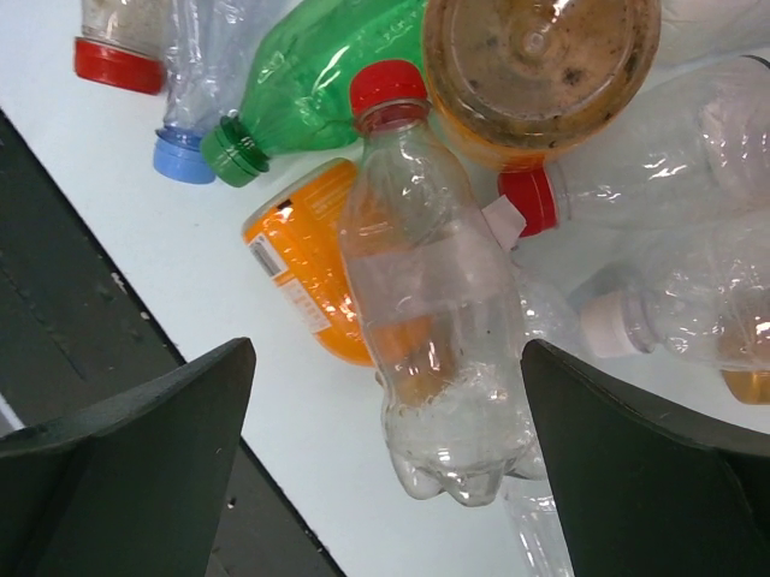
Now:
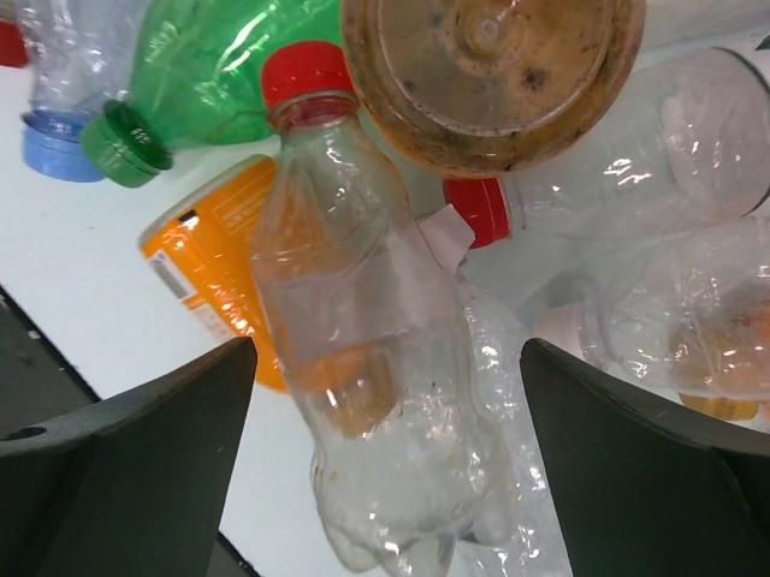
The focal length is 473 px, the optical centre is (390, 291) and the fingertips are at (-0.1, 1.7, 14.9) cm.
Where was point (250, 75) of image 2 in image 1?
[334, 94]
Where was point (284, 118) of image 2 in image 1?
[367, 122]
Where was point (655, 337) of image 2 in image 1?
[695, 316]
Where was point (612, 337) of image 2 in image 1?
[656, 319]
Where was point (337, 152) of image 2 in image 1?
[409, 149]
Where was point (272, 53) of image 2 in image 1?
[359, 71]
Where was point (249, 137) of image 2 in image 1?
[332, 145]
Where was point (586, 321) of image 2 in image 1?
[630, 306]
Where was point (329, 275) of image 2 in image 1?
[401, 248]
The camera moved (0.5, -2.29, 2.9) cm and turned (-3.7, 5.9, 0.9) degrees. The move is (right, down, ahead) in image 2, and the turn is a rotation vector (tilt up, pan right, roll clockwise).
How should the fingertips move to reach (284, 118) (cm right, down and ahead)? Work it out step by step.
Match in image 1: (367, 122)
Lens distortion: small
Corrected for the turn = (367, 122) rotated by (3.7, -5.9, -0.9) degrees = (313, 85)
Shift in y = 85 - 118 = -33 px
Pixels from centre = 85 - 291 = -206 px
Depth = (focal length * move down - pixels from centre * move ahead) / shift = (473 * (-2.29) - (-206) * 2.9) / (-33) = (-1083.17 - (-597.4)) / (-33) = -485.77 / (-33) = 14.7 cm
Right of the camera = (x - centre x) * depth / focal length = (284 - 390) * 14.7 / 473 = -3.3 cm
Down from the camera = (y - centre y) * depth / focal length = (118 - 291) * 14.7 / 473 = -5.4 cm
From the fingertips = (right, down, depth) - fingertips = (-3.3, -5.4, 14.7) - (-0.1, 1.7, 14.9) = (-3.2, -7.1, -0.2) cm
Between the fingers? no
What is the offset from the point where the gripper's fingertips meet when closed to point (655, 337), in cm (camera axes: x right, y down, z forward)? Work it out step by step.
Match in image 1: (695, 316)
Lens distortion: small
Corrected for the turn = (695, 316) rotated by (3.7, -5.9, -0.9) degrees = (630, 281)
Shift in y = 281 - 337 = -56 px
Pixels from centre = 281 - 291 = -10 px
Depth = (focal length * move down - pixels from centre * move ahead) / shift = (473 * (-2.29) - (-10) * 2.9) / (-56) = (-1083.17 - (-29)) / (-56) = -1054.17 / (-56) = 18.8 cm
Right of the camera ≈ 10.7 cm
Down from the camera ≈ 1.8 cm
From the fingertips = (right, down, depth) - fingertips = (10.7, 1.8, 18.8) - (-0.1, 1.7, 14.9) = (10.8, 0.1, 3.9) cm
Between the fingers? no
